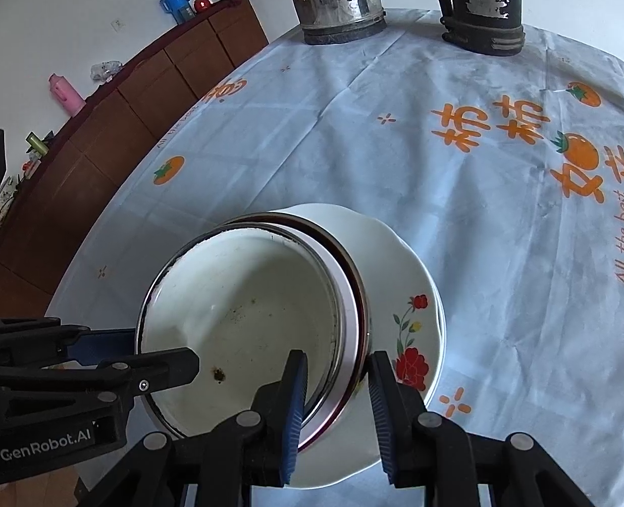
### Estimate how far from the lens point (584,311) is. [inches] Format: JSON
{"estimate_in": 6.0}

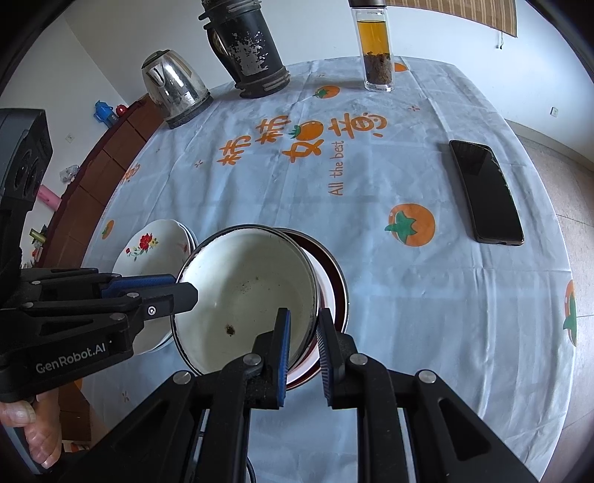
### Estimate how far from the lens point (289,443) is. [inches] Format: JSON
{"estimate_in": 6.3}

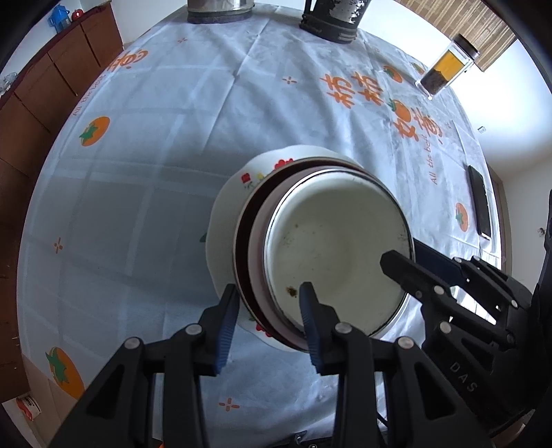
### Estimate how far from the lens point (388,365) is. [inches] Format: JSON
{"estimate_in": 2.4}

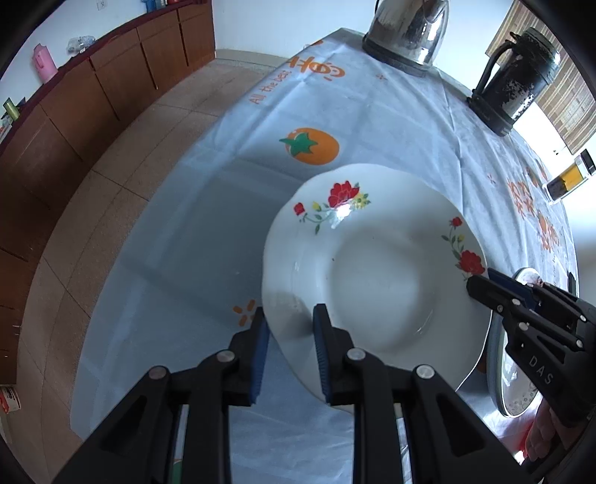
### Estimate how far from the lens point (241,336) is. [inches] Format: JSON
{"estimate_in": 3.7}

